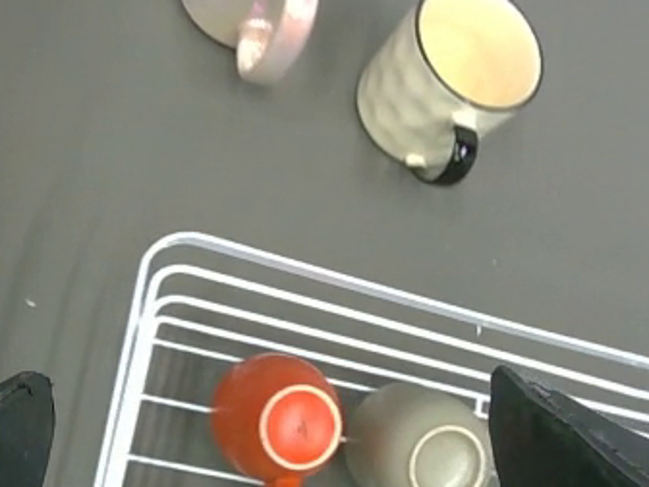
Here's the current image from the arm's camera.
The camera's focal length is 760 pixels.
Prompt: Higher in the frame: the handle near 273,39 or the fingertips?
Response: The handle near 273,39.

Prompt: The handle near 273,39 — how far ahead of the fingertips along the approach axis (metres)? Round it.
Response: 0.28 metres.

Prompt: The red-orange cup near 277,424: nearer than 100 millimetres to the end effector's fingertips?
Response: No.

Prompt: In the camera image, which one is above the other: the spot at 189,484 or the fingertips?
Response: The fingertips.

